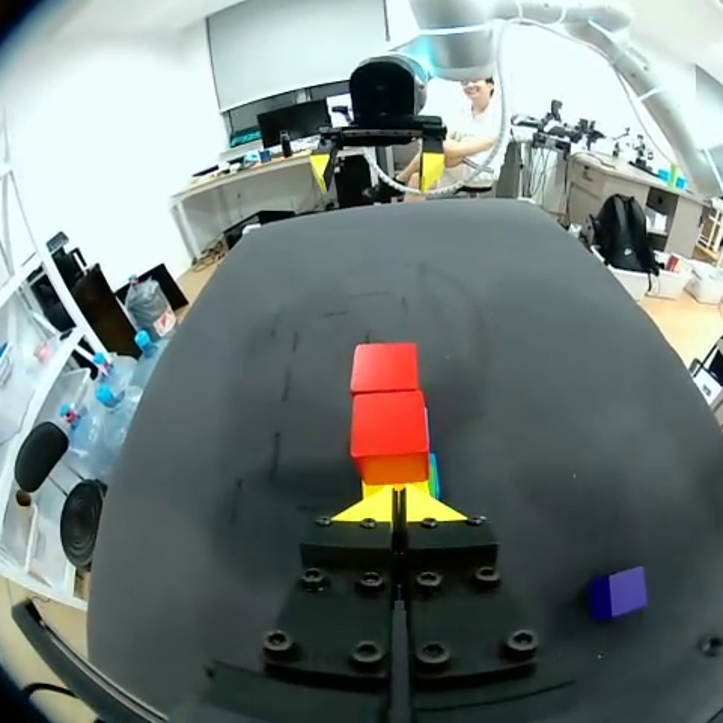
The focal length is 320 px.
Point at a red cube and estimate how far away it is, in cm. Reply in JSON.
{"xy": [390, 437], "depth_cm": 12.5}
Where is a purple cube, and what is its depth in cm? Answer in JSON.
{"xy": [618, 594], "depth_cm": 12.3}
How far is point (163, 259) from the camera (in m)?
1.974
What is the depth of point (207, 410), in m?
0.290
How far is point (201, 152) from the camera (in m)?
2.049
